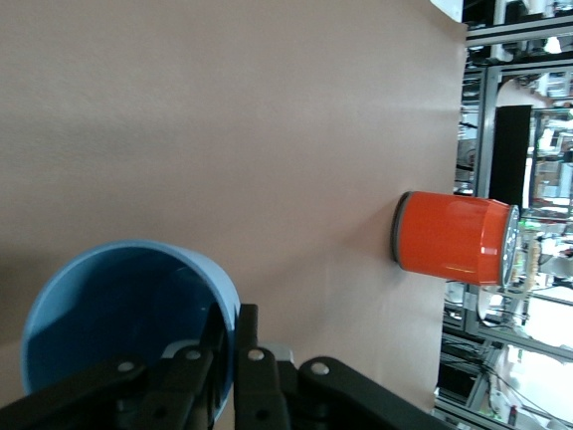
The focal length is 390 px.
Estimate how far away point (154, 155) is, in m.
0.339
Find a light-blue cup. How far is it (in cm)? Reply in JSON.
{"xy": [129, 296], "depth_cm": 19.7}
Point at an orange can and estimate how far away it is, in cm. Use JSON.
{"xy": [448, 236], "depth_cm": 71.6}
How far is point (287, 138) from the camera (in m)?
0.488
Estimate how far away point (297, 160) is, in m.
0.508
